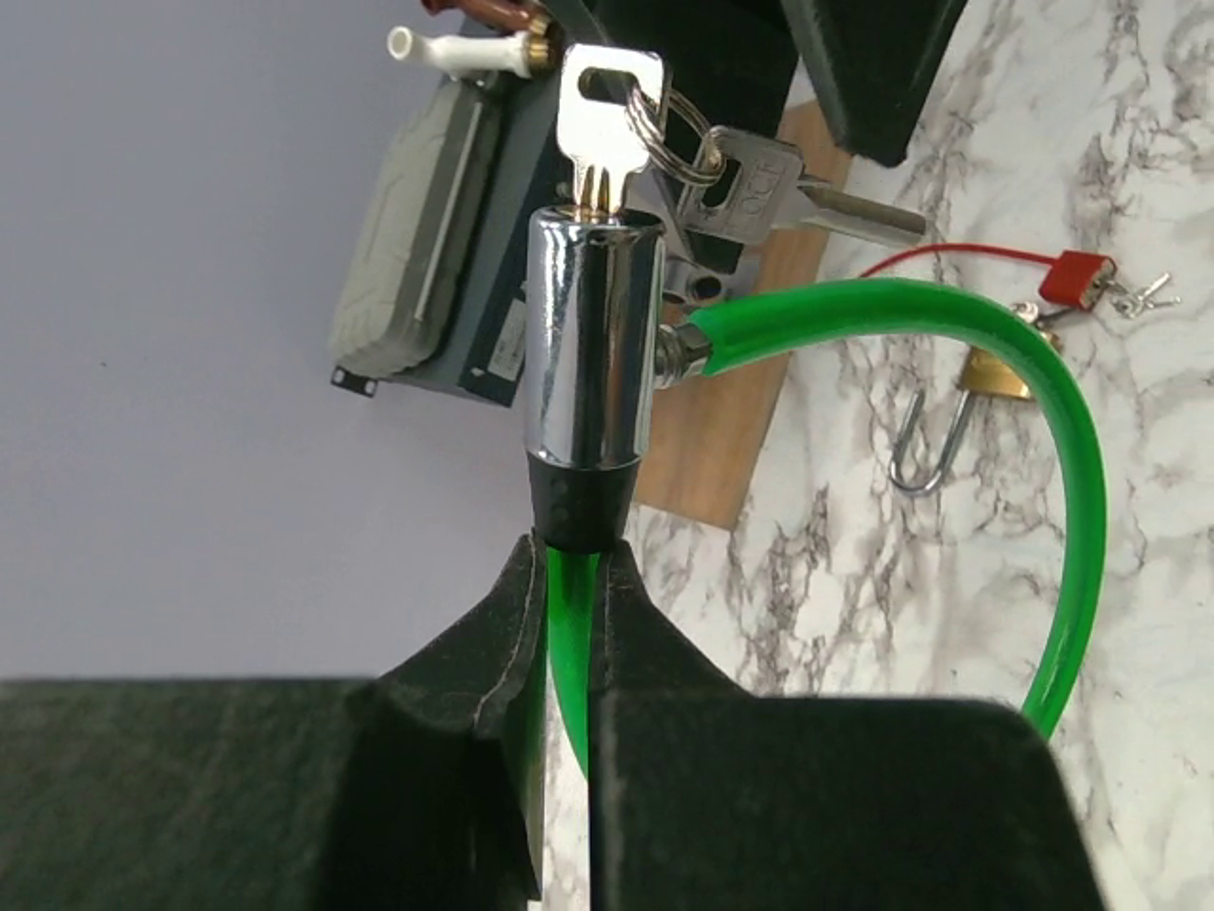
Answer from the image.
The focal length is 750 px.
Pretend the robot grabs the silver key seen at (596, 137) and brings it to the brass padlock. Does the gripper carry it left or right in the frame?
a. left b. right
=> b. right
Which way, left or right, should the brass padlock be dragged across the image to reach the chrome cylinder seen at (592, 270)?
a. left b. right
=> a. left
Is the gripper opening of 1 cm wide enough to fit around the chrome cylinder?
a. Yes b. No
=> b. No
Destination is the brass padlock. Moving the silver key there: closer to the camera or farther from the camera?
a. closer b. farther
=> b. farther
